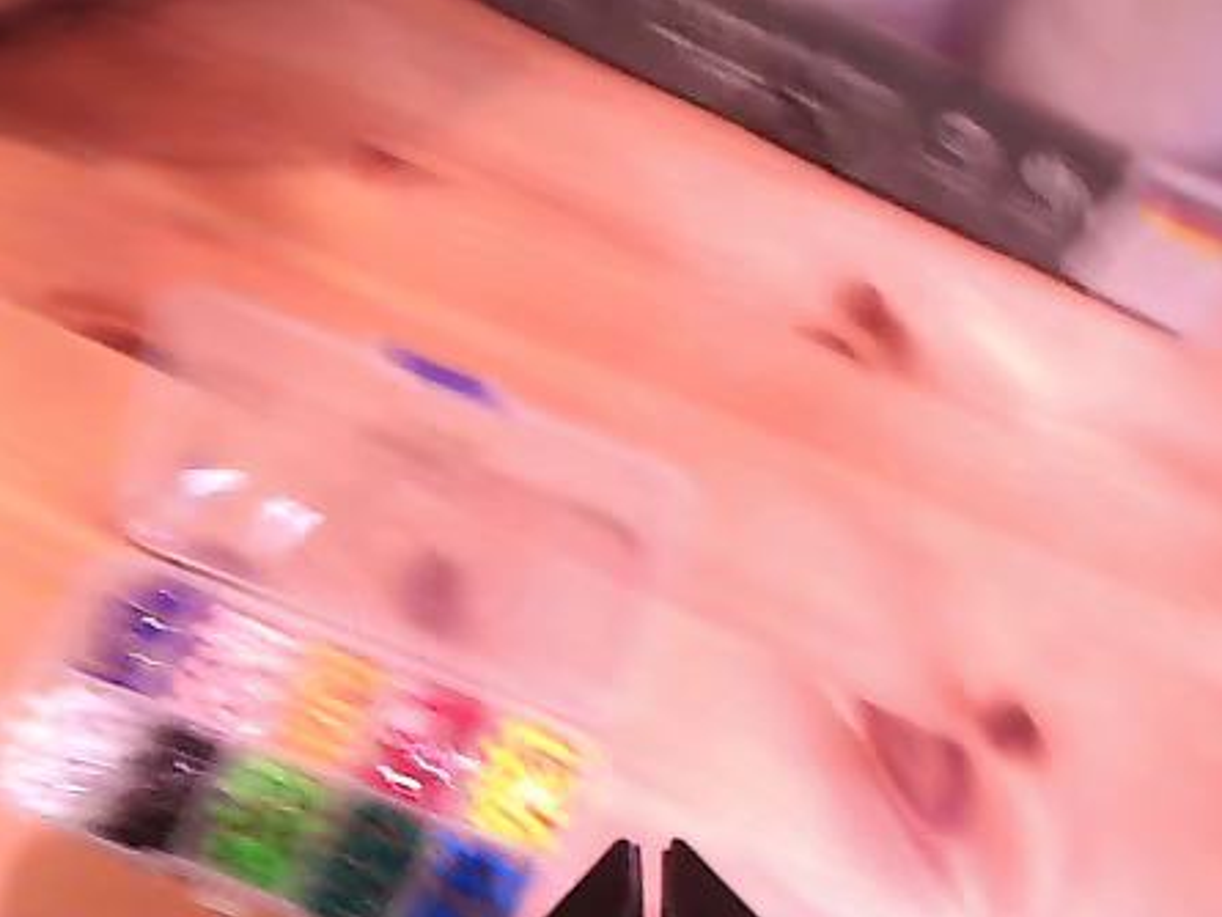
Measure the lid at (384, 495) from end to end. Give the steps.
Real span ≈ 14.4 cm
Edge pixels: (138, 400), (648, 597)
Apparent span = √((648 − 138)² + (597 − 400)²) = 547 px
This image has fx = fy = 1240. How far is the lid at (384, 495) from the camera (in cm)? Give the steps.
Depth = focal length × real span ÷ apparent span = 1240 × 14.4 ÷ 547 = 32.6 cm
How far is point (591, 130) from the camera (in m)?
0.37
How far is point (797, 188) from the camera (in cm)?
37.1
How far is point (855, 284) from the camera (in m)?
0.36
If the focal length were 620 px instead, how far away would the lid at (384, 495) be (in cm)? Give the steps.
Depth = focal length × real span ÷ apparent span = 620 × 14.4 ÷ 547 = 16.3 cm
